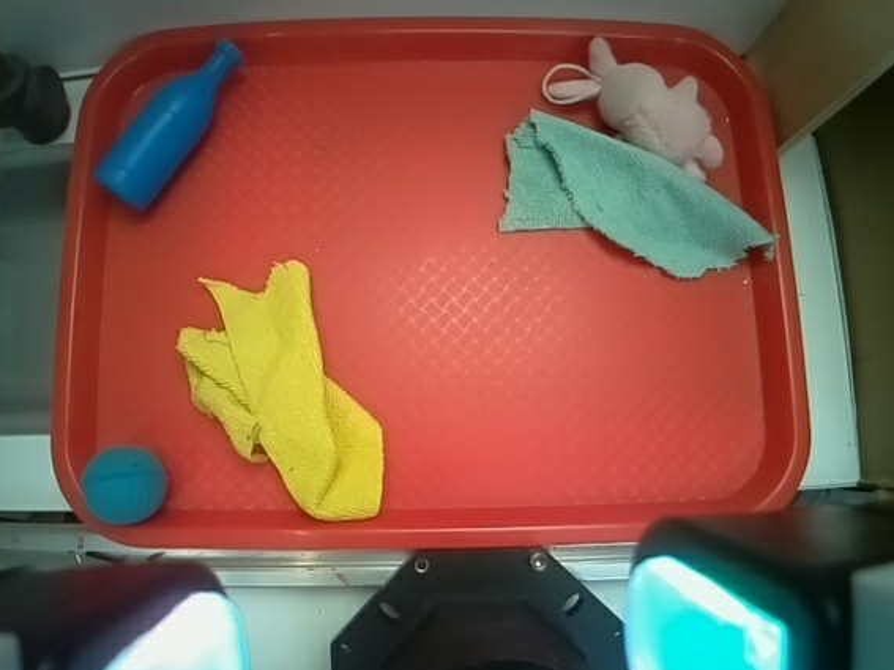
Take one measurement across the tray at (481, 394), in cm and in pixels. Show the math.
Actual size ≈ 41.8 cm
Opposite edges: (62, 284), (793, 284)
Apparent size = 793 - 62 = 731 px
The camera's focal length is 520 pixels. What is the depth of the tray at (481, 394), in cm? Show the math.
Distance from the camera = focal length × actual size / apparent size = 520 × 41.8 / 731 = 29.7 cm
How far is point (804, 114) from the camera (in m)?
0.281
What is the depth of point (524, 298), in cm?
30.0
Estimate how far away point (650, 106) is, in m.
0.289
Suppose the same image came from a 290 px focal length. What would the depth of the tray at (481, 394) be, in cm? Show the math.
Distance from the camera = focal length × actual size / apparent size = 290 × 41.8 / 731 = 16.6 cm
